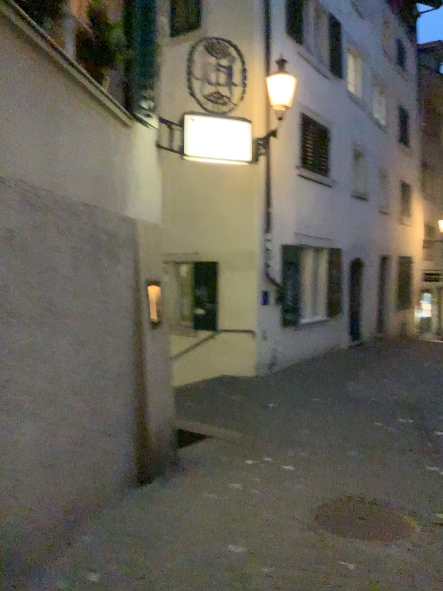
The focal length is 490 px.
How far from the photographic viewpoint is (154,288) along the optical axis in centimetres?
438

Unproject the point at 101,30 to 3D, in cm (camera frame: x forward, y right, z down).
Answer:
(318, -77, -167)

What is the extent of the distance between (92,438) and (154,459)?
1.30m

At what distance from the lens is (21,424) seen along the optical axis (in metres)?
2.30

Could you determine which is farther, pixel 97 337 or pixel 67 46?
pixel 97 337

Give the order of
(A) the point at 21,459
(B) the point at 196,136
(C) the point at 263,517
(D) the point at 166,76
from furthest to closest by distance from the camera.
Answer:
(B) the point at 196,136 → (D) the point at 166,76 → (C) the point at 263,517 → (A) the point at 21,459

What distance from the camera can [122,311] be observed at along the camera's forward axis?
3738mm

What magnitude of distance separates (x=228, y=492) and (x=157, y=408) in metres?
0.91

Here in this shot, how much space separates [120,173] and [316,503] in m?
2.89

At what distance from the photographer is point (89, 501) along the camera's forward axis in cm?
311

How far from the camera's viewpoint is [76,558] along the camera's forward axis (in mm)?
2623

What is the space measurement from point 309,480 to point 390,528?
44.2 inches

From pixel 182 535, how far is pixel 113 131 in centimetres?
272

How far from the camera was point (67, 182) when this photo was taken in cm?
279

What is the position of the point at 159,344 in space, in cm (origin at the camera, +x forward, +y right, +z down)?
(440, -55, 49)

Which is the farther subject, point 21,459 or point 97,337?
point 97,337

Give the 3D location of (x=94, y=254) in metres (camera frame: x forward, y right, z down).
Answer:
(3.21, -0.82, -0.23)

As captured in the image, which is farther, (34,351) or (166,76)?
(166,76)

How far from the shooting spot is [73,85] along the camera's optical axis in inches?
111

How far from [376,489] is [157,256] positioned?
9.32ft

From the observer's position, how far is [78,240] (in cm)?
297

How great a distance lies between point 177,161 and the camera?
15.8 feet

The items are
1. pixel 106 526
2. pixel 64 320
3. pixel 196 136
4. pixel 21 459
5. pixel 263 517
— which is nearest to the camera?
pixel 21 459
